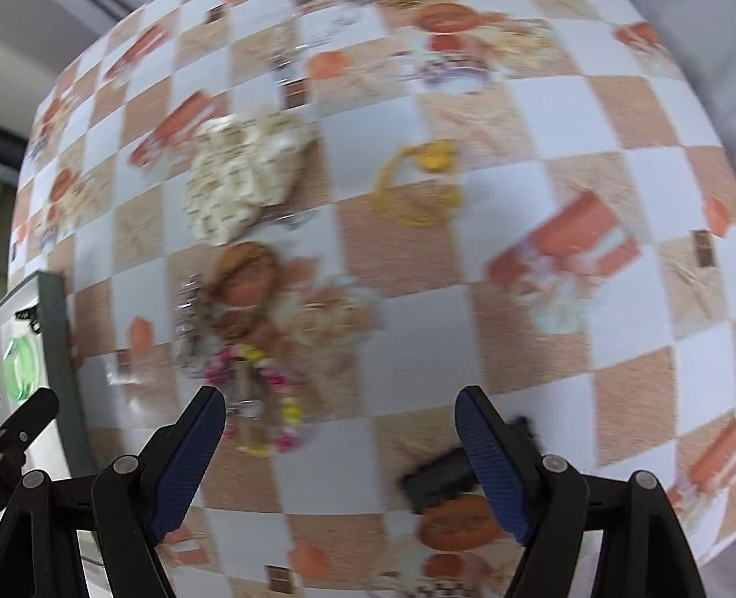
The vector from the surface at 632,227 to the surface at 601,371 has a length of 9.2 centimeters.
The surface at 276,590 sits 19.5 centimeters from the camera.
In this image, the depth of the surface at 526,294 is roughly 18.9 centimeters.
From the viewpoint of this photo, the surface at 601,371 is 17.5 centimeters away.
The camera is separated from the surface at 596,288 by 18.0 centimeters.
